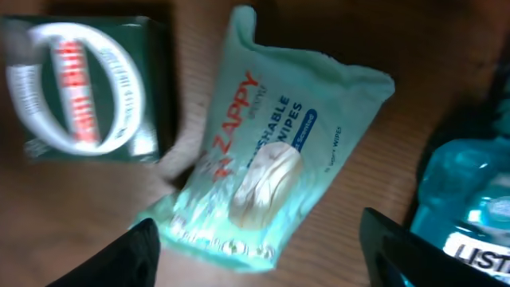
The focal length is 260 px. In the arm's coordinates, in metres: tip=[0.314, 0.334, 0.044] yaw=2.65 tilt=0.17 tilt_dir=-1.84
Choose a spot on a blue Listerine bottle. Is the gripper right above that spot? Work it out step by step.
Blue Listerine bottle: pixel (470, 207)
Where the gripper would land: (253, 213)
Offset right in the image ≈ 0.094 m
Offset up in the image ≈ 0.002 m
Image right, in the arm's axes = (cos(yaw), sin(yaw)) = (cos(2.65), sin(2.65)) = (-0.882, 0.472)
Image up, in the arm's axes = (-sin(yaw), cos(yaw)) = (-0.472, -0.882)
Move = offset right · image right + offset up · image up = 0.094 · (-0.882, 0.472) + 0.002 · (-0.472, -0.882) = (-0.084, 0.043) m
Goal = tip + move = (0.314, 0.334) + (-0.084, 0.043) = (0.230, 0.377) m
Distance to move = √((-0.084)² + 0.043²) = 0.094 m
Lined up (within 0.02 m)? 0.094 ≥ 0.02, so no
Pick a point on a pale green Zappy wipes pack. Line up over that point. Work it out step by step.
Pale green Zappy wipes pack: pixel (271, 151)
Where the gripper would land: (253, 213)
Offset right in the image ≈ 0.007 m
Offset up in the image ≈ 0.027 m
Image right, in the arm's axes = (cos(yaw), sin(yaw)) = (cos(2.65), sin(2.65)) = (-0.882, 0.472)
Image up, in the arm's axes = (-sin(yaw), cos(yaw)) = (-0.472, -0.882)
Move = offset right · image right + offset up · image up = 0.007 · (-0.882, 0.472) + 0.027 · (-0.472, -0.882) = (-0.019, -0.021) m
Goal = tip + move = (0.314, 0.334) + (-0.019, -0.021) = (0.295, 0.313) m
Distance to move = √((-0.019)² + (-0.021)²) = 0.028 m
Already lined up (within 0.02 m)? 0.028 ≥ 0.02, so no
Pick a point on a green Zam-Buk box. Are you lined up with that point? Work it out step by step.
Green Zam-Buk box: pixel (80, 88)
Where the gripper would land: (253, 213)
Offset right in the image ≈ -0.072 m
Offset up in the image ≈ 0.052 m
Image right, in the arm's axes = (cos(yaw), sin(yaw)) = (cos(2.65), sin(2.65)) = (-0.882, 0.472)
Image up, in the arm's axes = (-sin(yaw), cos(yaw)) = (-0.472, -0.882)
Move = offset right · image right + offset up · image up = -0.072 · (-0.882, 0.472) + 0.052 · (-0.472, -0.882) = (0.039, -0.080) m
Goal = tip + move = (0.314, 0.334) + (0.039, -0.080) = (0.353, 0.254) m
Distance to move = √(0.039² + (-0.080)²) = 0.089 m
Lined up (within 0.02 m)? 0.089 ≥ 0.02, so no
